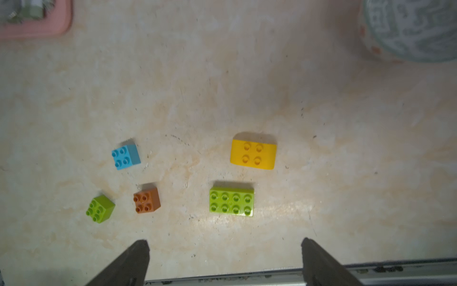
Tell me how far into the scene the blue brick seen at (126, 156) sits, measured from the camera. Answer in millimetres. about 255 millimeters
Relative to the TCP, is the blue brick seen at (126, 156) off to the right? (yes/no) no
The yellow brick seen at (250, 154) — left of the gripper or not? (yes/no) no
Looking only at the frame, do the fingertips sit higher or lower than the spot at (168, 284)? higher
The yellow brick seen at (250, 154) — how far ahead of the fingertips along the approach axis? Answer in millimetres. about 125 millimeters
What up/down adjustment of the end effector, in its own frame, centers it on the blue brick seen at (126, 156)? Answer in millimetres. 35 millimeters down
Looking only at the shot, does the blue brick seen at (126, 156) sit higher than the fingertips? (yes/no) yes
